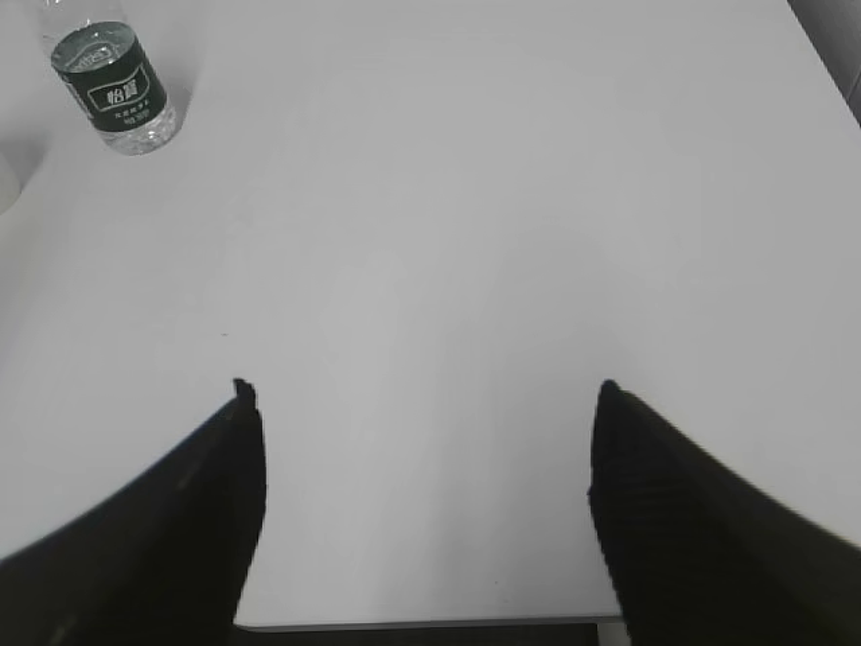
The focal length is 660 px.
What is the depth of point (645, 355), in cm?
37.1
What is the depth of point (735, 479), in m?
0.090
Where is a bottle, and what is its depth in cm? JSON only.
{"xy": [90, 43], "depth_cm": 45.1}
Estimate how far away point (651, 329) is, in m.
0.380
